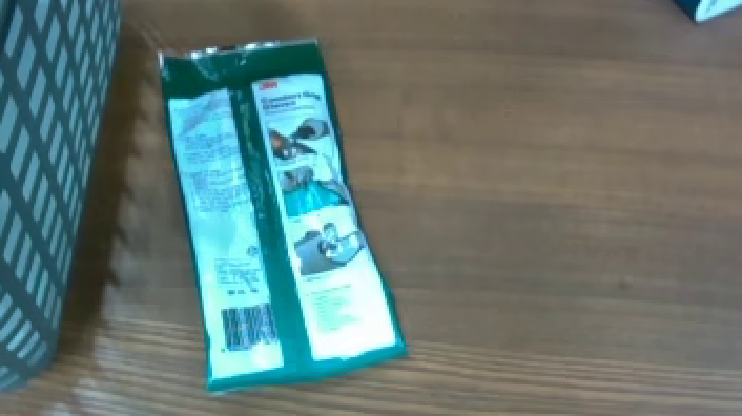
Find the true width of the packet.
[A] 5 inches
[B] 2 inches
Answer:
[A]
Estimate the distance from the camera to the packet.
[A] 11 inches
[B] 19 inches
Answer:
[B]
What's the depth to the white barcode label @ column 246, row 322?
[A] 19 inches
[B] 31 inches
[C] 50 inches
[D] 83 inches
Answer:
[A]
